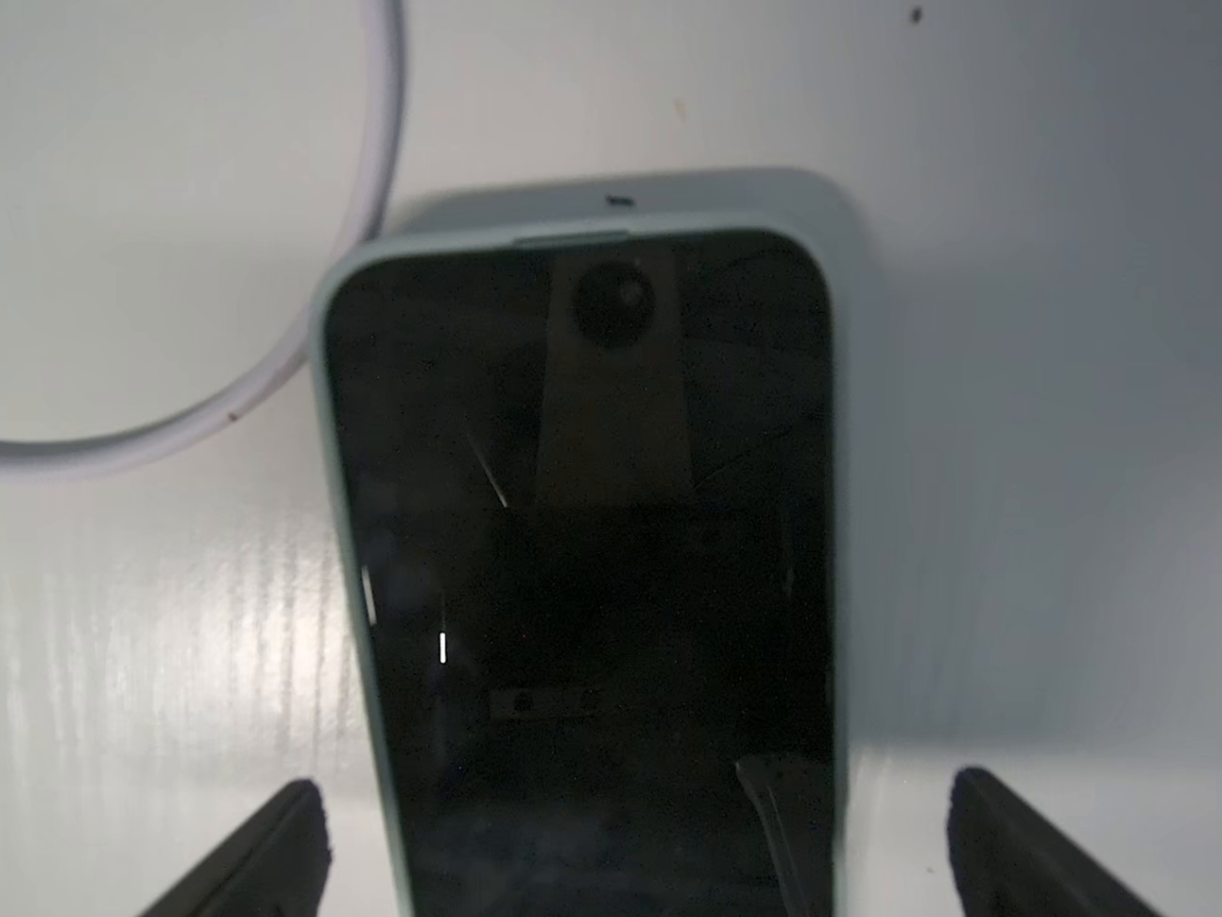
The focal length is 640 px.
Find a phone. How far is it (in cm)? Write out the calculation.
Location: (576, 385)
Edges: (354, 606), (834, 597)
Apparent size = √((834 − 354)² + (606 − 597)²) = 480 px
True size ≈ 7.3 cm
Distance from the camera = focal length × true size ÷ apparent size = 640 × 7.3 ÷ 480 = 9.7 cm
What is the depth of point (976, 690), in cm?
11.3
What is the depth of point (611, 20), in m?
0.090
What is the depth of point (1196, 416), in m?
0.104
